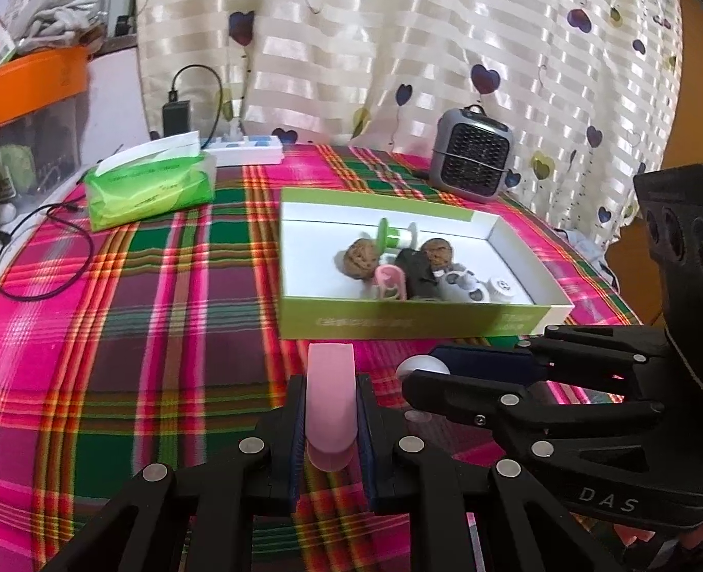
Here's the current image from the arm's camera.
Comparing the point at (327, 463) with the point at (402, 259), the nearer to the camera is the point at (327, 463).
In this photo, of the point at (394, 207) and the point at (323, 374), the more distant one is the point at (394, 207).
Going straight from the point at (402, 259) to the point at (394, 207) covers 3.0 inches.
